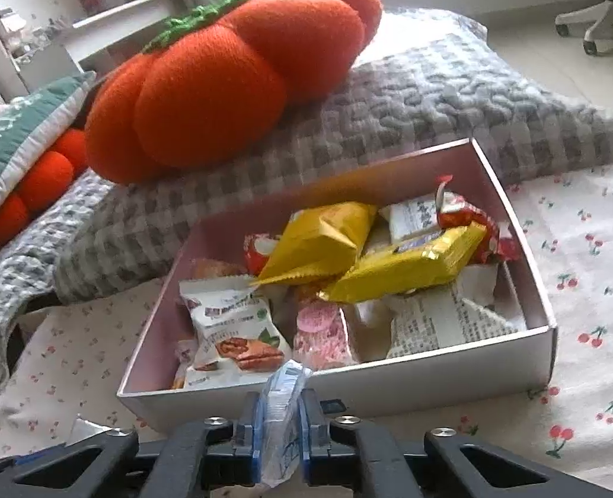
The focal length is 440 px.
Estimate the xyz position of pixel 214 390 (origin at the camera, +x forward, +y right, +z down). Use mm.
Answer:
(223, -48, 75)

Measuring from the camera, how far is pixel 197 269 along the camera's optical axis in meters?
0.354

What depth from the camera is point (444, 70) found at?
38.7 cm

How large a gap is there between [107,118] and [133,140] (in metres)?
0.044

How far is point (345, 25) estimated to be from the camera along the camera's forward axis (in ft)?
1.200

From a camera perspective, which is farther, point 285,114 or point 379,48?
point 379,48

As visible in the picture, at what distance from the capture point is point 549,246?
10.47 inches

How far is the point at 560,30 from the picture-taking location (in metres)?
1.479

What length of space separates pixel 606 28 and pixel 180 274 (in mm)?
1753

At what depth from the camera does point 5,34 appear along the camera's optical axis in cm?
115.8

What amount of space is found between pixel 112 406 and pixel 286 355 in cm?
16.9

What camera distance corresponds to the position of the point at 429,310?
0.714 feet

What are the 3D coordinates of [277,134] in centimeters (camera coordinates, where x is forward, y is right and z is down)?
(41.4, -2.7, -11.0)

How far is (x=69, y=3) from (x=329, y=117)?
79.81 inches

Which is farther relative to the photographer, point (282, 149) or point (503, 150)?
point (282, 149)

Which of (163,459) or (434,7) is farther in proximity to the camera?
(434,7)

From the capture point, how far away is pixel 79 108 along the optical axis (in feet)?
2.464

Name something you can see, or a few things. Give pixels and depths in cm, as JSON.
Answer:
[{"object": "shallow pink box", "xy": [539, 345], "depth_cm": 17.7}]
